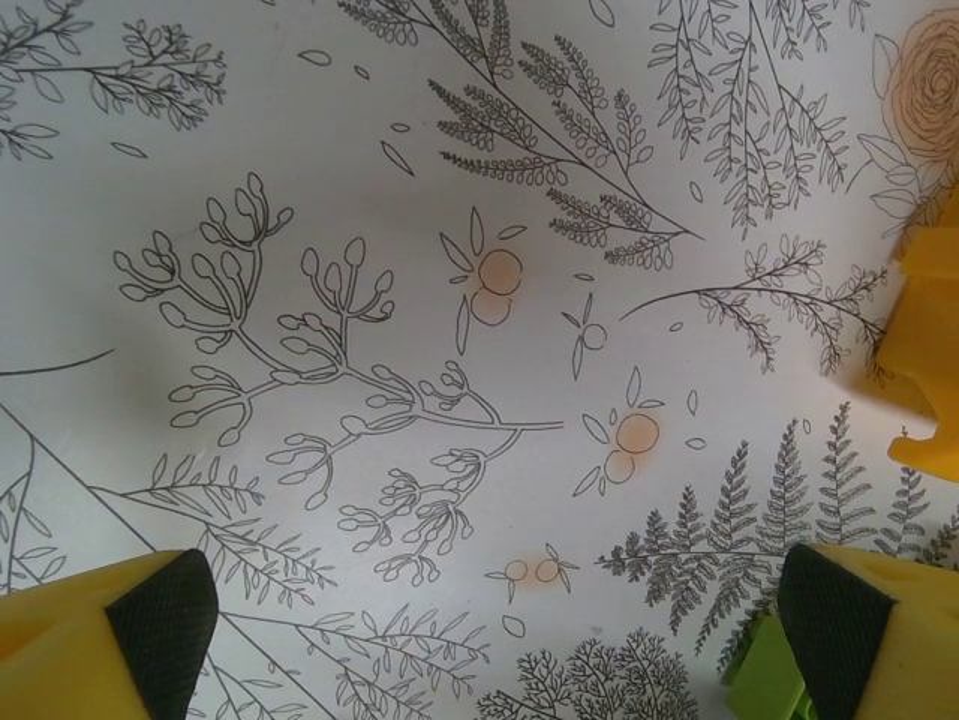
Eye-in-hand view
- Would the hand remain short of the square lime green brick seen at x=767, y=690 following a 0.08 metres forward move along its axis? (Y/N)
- N.
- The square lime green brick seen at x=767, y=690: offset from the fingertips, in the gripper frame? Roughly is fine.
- 0.08 metres right, 0.09 metres down, 0.04 metres forward.
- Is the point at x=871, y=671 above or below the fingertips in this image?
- Below.
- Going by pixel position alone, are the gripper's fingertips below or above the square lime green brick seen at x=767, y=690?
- Above.
